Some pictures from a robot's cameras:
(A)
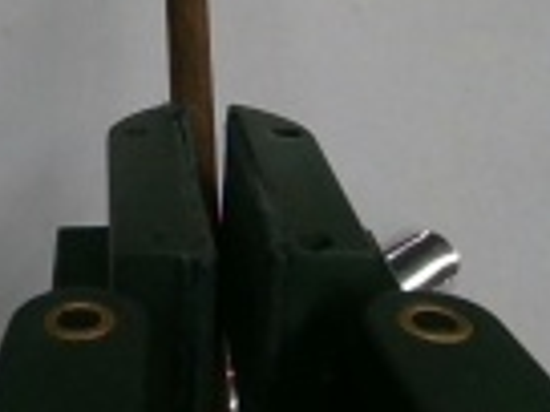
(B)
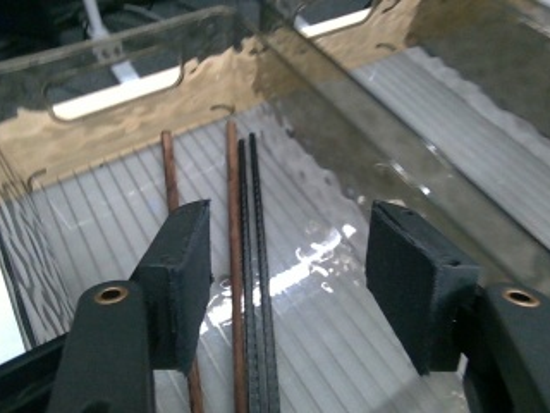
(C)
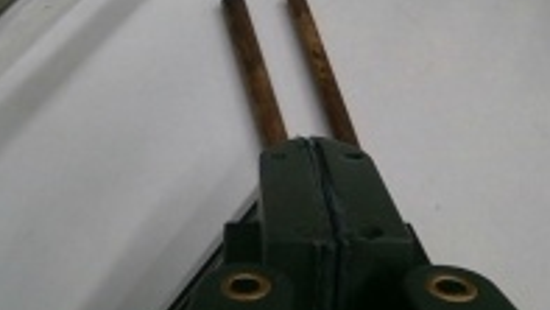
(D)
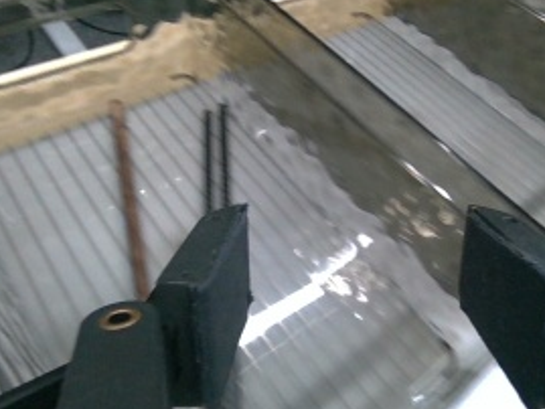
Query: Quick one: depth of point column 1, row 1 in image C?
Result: 16.8cm.
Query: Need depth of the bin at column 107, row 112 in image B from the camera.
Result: 22.6cm.
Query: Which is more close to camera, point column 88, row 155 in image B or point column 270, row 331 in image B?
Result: Point column 270, row 331 in image B.
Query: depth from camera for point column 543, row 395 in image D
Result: 6.9cm.
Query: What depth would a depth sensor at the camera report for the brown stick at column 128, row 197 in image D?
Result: 24.7cm.
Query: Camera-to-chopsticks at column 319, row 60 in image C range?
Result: 18.2cm.
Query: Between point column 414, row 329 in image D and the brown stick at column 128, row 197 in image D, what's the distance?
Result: 16.5cm.
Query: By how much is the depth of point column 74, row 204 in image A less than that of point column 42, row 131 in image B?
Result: 6.2cm.
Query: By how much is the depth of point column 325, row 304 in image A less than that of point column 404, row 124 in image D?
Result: 11.4cm.
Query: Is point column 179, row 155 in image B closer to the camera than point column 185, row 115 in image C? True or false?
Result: False.
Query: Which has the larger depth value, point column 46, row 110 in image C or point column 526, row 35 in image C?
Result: Point column 526, row 35 in image C.
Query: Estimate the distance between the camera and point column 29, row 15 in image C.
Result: 17.5cm.
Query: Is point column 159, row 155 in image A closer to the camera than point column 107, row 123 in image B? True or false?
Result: True.
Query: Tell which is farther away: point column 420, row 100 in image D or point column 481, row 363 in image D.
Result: Point column 420, row 100 in image D.
